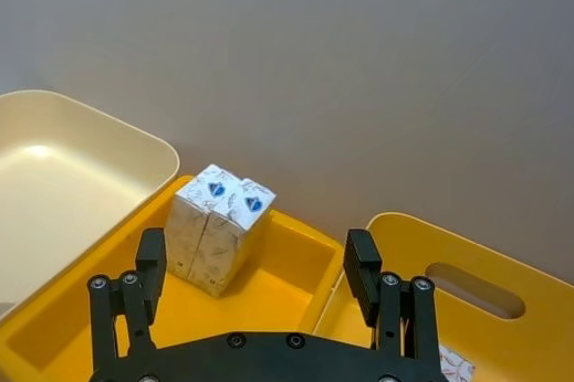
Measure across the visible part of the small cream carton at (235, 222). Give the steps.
Actual span ≈ 11.2 cm
Endpoints: (202, 289), (255, 183)
Span in the image = √((255 - 202)² + (289 - 183)²) = 119 px
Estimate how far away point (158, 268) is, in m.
0.15
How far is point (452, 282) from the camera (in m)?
0.39
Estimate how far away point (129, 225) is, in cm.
38.0
